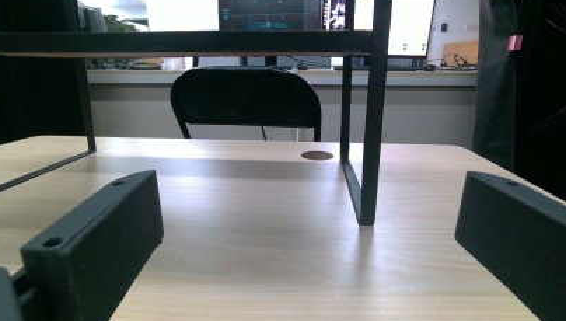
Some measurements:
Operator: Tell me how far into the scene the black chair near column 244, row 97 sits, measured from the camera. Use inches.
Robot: It's about 31.8 in away.
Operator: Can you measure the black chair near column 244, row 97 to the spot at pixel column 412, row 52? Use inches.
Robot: Just about 49.7 in.
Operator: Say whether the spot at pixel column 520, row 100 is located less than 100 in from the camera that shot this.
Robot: Yes.
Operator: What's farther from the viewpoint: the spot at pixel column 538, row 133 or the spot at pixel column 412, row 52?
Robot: The spot at pixel column 412, row 52 is further away.
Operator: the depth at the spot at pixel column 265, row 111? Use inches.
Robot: Approximately 32.6 in.
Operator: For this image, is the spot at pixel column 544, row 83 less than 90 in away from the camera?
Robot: Yes.
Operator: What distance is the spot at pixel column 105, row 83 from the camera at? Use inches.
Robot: About 60.7 in.
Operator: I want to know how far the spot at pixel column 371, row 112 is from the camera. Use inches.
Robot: 7.1 in or so.
